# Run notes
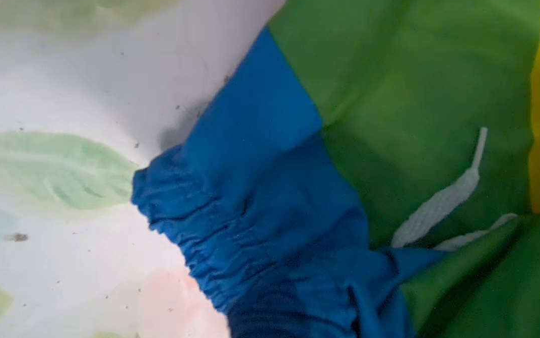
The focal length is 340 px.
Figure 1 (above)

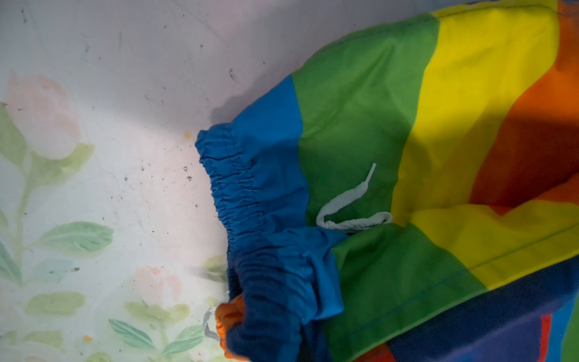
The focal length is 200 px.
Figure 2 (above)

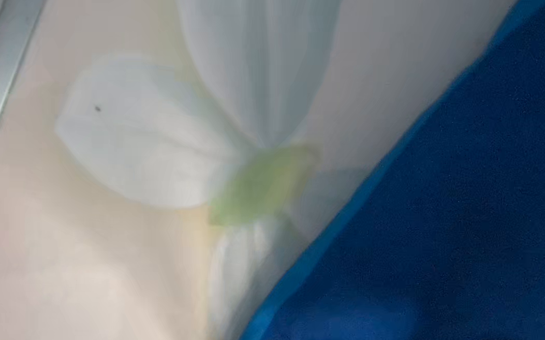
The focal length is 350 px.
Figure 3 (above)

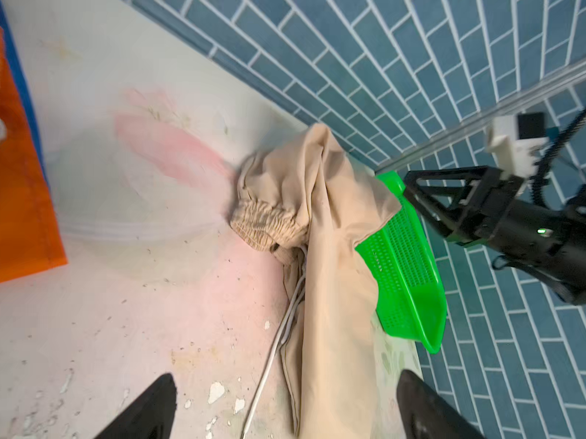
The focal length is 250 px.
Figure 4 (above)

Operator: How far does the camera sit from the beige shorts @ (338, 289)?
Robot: approximately 0.358 meters
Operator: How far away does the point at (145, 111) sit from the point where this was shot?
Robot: approximately 0.302 meters
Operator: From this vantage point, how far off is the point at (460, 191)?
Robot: approximately 0.262 meters
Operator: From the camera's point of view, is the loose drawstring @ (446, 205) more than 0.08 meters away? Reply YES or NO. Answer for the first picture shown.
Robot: YES
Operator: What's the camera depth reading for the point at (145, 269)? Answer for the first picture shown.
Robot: approximately 0.135 meters
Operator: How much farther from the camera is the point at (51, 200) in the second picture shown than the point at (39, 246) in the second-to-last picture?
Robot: 0.039 meters
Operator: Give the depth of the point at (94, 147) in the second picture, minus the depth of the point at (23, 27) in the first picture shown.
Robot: 0.020 meters
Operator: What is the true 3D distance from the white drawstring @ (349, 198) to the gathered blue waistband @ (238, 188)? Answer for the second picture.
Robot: approximately 0.075 meters
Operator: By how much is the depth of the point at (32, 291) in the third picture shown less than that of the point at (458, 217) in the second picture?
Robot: 0.024 meters
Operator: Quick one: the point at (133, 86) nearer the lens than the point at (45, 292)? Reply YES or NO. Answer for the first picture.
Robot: YES
